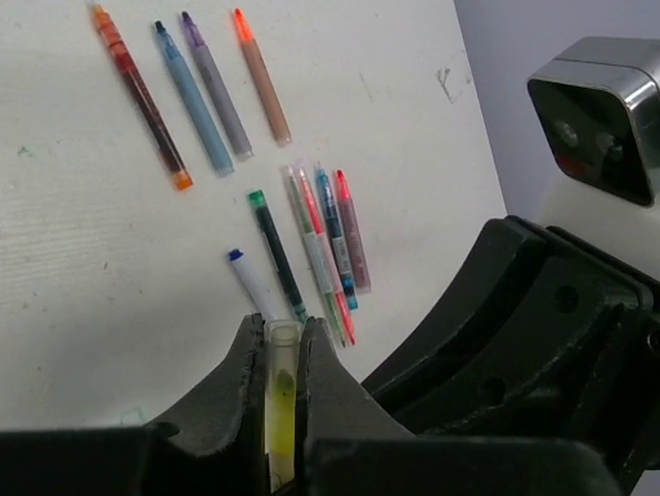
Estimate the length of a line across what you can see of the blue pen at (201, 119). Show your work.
True size ≈ 10.5 cm
Edge pixels: (157, 21), (227, 174)
Apparent size = √((227 − 157)² + (174 − 21)²) = 168 px
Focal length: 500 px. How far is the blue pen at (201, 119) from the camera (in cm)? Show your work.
Depth = focal length × true size / apparent size = 500 × 10.5 / 168 = 31.2 cm
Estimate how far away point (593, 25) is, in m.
0.617
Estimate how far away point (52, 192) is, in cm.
25.6
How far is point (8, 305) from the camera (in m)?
0.232
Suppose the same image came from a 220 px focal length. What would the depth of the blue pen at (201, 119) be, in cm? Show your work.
Depth = focal length × true size / apparent size = 220 × 10.5 / 168 = 13.8 cm
